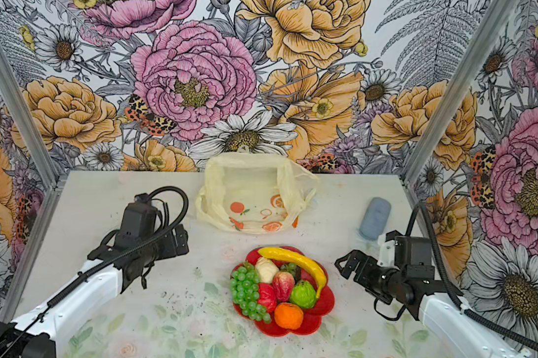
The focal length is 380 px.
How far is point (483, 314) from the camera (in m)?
0.949
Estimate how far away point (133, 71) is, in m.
0.991
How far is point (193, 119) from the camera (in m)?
1.107
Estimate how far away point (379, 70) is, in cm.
99.7
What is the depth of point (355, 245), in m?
1.070
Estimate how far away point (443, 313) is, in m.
0.569
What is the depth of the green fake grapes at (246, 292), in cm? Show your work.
True size ≈ 13.6 cm
Edge pixels: (239, 264), (254, 319)
Size in the image = √((254 - 239)² + (319 - 264)²) = 57 px
Distance from the camera = focal length · true size / size in the image = 380 · 13.6 / 57 = 90.7 cm
